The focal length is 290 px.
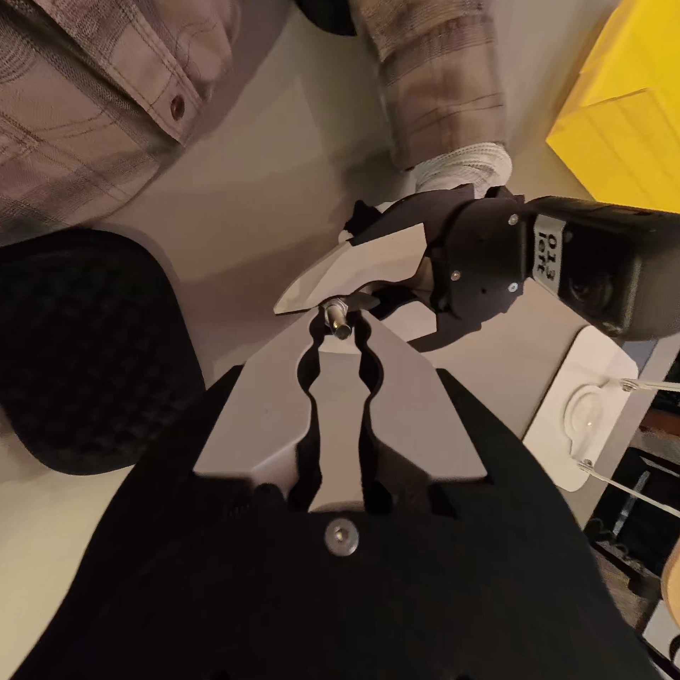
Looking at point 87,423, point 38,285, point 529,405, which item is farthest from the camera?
point 529,405

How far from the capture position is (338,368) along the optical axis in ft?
0.978

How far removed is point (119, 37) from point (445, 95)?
192mm

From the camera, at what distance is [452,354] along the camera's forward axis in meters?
0.341

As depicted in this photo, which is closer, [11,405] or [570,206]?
[570,206]

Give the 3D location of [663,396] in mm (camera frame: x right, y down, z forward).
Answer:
(1932, 334, 1708)

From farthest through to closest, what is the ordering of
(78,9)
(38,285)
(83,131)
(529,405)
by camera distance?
1. (529,405)
2. (38,285)
3. (83,131)
4. (78,9)

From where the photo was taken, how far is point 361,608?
0.137 feet

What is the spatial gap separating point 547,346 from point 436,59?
1.156ft

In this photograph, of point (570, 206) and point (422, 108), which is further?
point (422, 108)

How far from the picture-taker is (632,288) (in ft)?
0.320

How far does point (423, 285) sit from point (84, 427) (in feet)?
0.891

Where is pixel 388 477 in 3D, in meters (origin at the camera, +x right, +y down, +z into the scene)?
(0.012, 0.034, 0.072)

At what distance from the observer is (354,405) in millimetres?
309

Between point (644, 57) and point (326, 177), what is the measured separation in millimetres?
462

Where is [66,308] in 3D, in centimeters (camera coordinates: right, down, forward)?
(-19.6, -2.3, 20.5)

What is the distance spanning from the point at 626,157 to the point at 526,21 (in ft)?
0.599

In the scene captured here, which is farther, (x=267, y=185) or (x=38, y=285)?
(x=267, y=185)

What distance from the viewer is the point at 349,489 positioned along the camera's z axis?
322mm

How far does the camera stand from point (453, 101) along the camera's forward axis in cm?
20.2

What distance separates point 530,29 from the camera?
31.2cm

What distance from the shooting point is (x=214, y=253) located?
9.73 inches

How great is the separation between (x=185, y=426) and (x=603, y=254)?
0.153 metres
